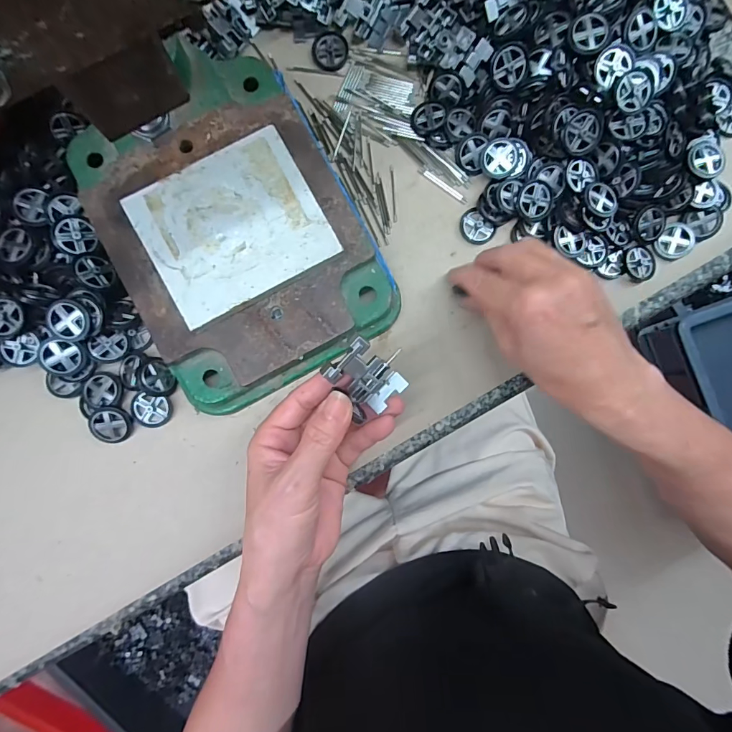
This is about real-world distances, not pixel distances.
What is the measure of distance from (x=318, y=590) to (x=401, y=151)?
40.3 centimetres

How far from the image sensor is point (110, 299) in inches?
10.98

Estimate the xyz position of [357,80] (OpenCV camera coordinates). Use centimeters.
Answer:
(-0.7, -22.1, 31.4)

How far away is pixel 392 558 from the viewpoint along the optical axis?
0.396m

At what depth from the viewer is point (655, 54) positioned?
28.6cm

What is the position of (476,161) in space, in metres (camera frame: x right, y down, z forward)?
(0.083, -0.155, 0.307)

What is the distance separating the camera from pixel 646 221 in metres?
0.300

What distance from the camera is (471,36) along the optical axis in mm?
290

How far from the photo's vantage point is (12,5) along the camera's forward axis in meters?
0.088

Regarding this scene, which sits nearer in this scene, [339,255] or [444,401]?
[339,255]

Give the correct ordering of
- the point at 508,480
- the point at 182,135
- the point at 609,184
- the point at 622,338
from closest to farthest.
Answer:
the point at 622,338 → the point at 182,135 → the point at 609,184 → the point at 508,480

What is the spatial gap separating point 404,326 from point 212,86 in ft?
0.695

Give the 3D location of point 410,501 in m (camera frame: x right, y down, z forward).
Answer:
(0.050, 0.151, 0.449)

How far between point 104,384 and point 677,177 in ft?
1.442

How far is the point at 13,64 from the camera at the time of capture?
0.097 metres

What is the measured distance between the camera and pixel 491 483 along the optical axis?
1.431 feet

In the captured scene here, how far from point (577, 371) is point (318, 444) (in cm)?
15.3

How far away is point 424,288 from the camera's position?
0.307 m

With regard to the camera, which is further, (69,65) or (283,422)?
(283,422)

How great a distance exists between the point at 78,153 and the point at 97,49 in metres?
0.223

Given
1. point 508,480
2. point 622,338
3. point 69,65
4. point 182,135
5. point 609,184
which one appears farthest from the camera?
point 508,480

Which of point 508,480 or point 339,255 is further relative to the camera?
point 508,480

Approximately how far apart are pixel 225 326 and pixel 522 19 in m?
0.290
